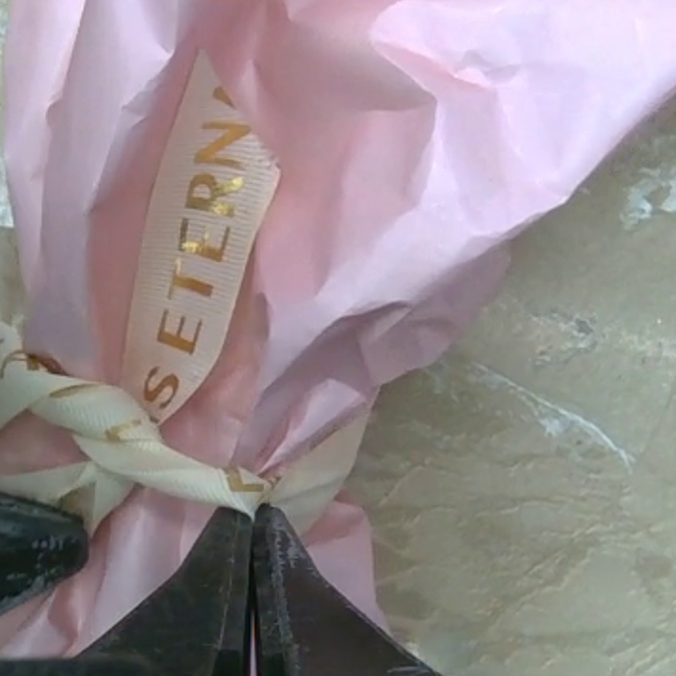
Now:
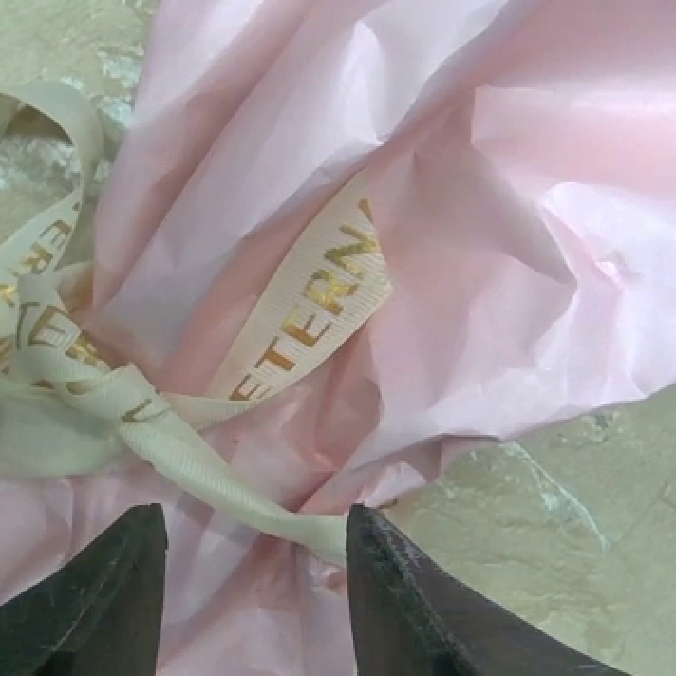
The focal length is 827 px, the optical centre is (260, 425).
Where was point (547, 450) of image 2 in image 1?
[533, 373]
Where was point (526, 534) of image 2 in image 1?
[536, 468]
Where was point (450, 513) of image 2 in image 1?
[447, 465]
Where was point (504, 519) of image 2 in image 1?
[507, 458]
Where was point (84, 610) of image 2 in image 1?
on the gripper
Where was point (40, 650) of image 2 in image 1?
on the gripper
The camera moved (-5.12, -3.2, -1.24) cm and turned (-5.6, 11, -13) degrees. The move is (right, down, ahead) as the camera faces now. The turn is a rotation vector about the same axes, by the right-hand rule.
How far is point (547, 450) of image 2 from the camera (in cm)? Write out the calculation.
Match in image 1: (533, 373)
Lens distortion: small
Corrected for the turn = (533, 373) rotated by (5.6, -11, 13) degrees = (381, 339)
Parallax in x = 381 − 547 = -166 px
Pixels from centre = 381 − 260 = 121 px
Depth = (focal length × move right − pixels from centre × move ahead) ÷ parallax = (827 × (-5.12) − 121 × (-1.24)) ÷ (-166) = (-4234.24 − (-150.04)) ÷ (-166) = -4084.2 ÷ (-166) = 24.6 cm
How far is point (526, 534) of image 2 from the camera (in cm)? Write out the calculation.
Match in image 1: (536, 468)
Lens distortion: small
Corrected for the turn = (536, 468) rotated by (5.6, -11, 13) degrees = (362, 428)
Parallax in x = 362 − 526 = -164 px
Pixels from centre = 362 − 260 = 102 px
Depth = (focal length × move right − pixels from centre × move ahead) ÷ parallax = (827 × (-5.12) − 102 × (-1.24)) ÷ (-164) = (-4234.24 − (-126.48)) ÷ (-164) = -4107.76 ÷ (-164) = 25.0 cm
